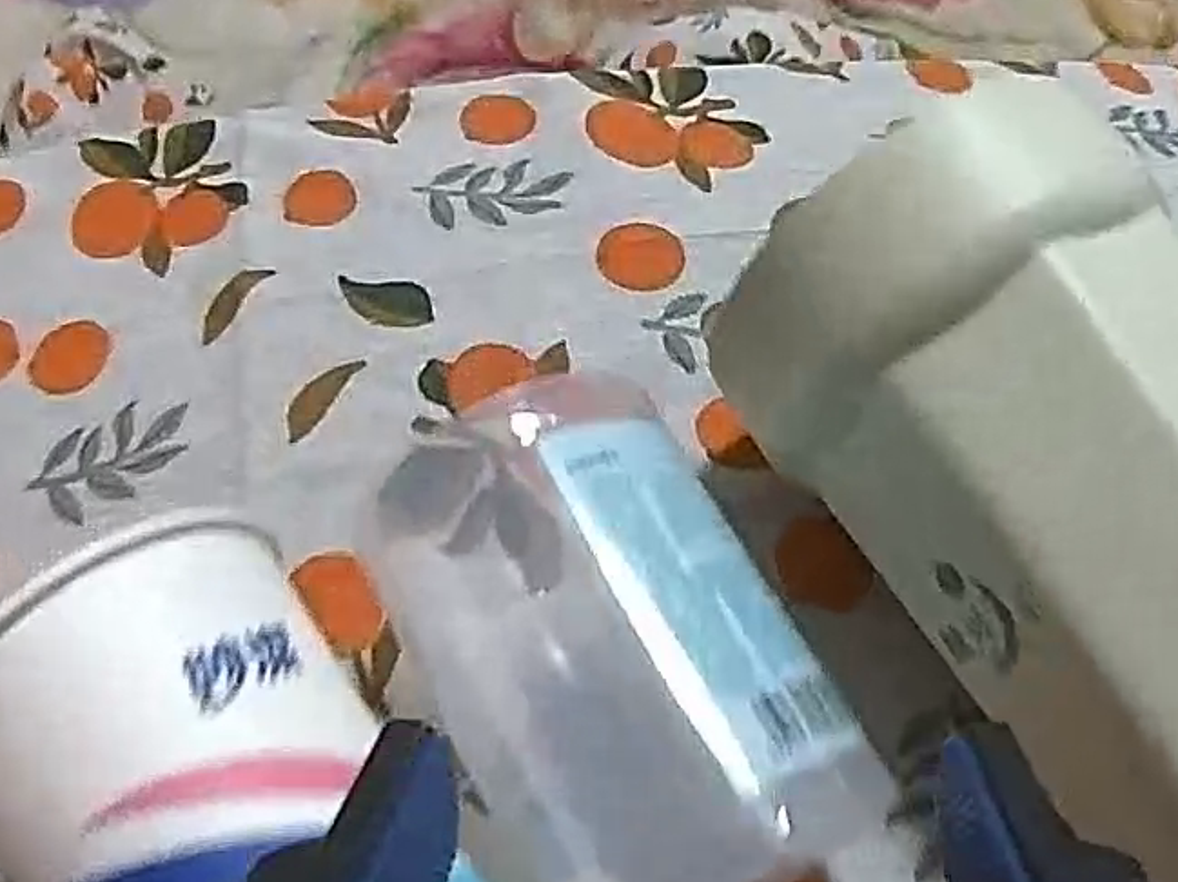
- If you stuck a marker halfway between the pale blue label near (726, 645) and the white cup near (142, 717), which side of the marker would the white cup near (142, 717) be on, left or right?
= left
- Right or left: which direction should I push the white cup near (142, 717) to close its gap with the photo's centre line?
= right
